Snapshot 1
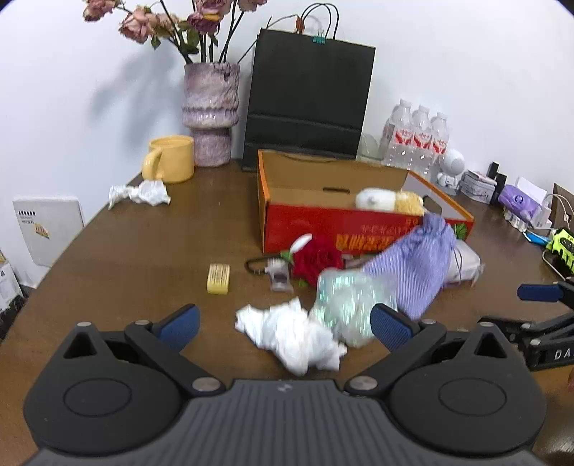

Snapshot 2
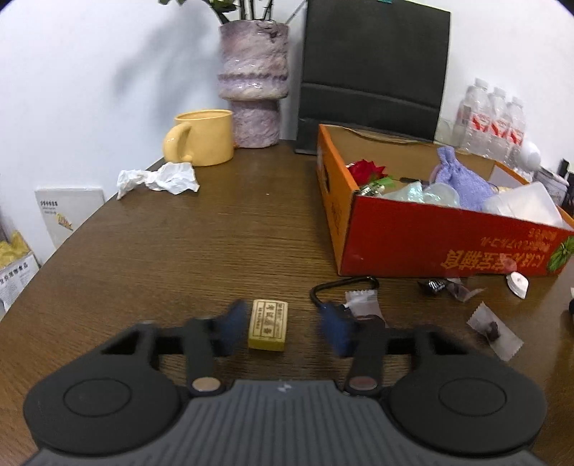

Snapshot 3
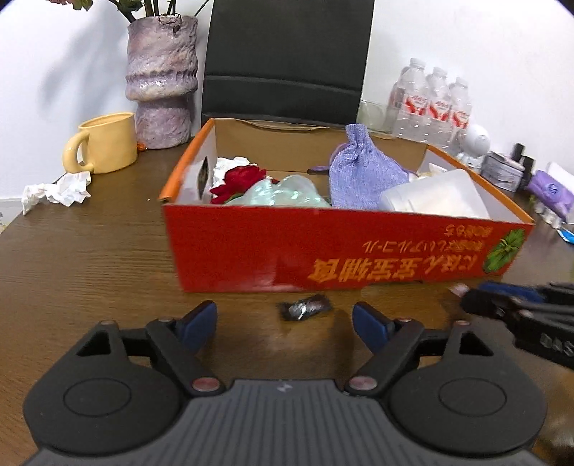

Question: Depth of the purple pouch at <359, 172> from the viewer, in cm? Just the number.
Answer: 26.1

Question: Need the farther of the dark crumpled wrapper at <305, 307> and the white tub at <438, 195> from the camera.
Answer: white tub

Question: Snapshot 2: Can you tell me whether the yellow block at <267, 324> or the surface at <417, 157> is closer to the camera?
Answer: yellow block at <267, 324>

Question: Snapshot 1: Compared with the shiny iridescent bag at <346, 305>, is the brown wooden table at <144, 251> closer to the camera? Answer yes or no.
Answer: no

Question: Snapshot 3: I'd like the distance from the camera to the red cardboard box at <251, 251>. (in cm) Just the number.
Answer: 15.5

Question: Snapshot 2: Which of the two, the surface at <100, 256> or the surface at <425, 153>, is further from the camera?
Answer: surface at <425, 153>

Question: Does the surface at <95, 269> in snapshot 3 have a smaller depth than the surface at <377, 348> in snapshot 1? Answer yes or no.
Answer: yes

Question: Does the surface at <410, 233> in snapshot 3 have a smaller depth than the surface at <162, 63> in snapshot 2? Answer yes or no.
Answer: yes

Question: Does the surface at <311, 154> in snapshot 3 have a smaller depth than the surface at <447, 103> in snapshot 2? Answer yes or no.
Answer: yes

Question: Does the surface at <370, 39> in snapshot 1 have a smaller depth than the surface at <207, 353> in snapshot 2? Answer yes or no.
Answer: no

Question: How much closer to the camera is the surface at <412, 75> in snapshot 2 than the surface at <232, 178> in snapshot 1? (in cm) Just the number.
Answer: 17.6

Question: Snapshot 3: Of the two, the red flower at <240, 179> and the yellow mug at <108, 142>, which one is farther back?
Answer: yellow mug

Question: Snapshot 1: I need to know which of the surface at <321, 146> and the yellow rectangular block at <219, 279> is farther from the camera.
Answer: surface at <321, 146>

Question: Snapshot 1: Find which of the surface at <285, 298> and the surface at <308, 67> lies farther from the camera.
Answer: surface at <308, 67>

